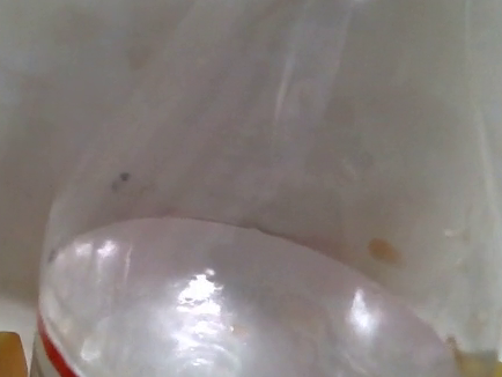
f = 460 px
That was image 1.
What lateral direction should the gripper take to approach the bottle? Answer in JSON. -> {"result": "right"}
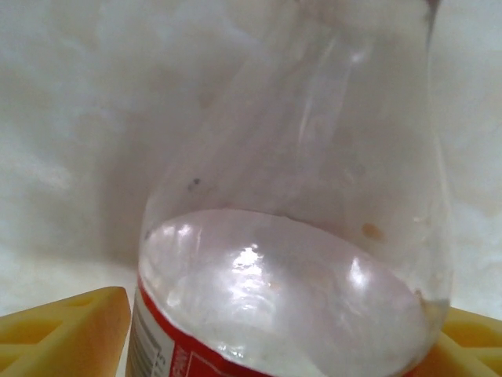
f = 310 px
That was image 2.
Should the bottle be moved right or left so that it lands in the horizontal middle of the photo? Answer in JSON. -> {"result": "left"}
